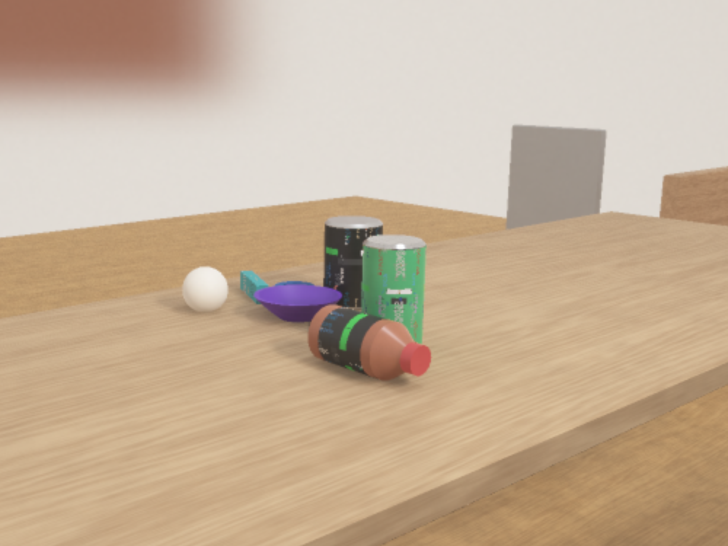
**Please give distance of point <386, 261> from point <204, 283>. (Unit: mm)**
268

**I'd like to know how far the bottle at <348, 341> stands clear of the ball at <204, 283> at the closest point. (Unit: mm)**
212

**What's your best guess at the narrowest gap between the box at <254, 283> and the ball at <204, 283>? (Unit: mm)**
45

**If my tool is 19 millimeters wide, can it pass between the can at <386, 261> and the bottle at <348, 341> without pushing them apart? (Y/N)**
N

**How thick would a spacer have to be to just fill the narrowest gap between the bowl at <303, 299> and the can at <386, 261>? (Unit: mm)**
80

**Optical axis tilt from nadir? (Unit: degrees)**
78

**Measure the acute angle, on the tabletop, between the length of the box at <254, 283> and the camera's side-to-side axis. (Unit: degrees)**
69

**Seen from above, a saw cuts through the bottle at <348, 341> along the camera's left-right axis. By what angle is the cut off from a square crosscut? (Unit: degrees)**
46

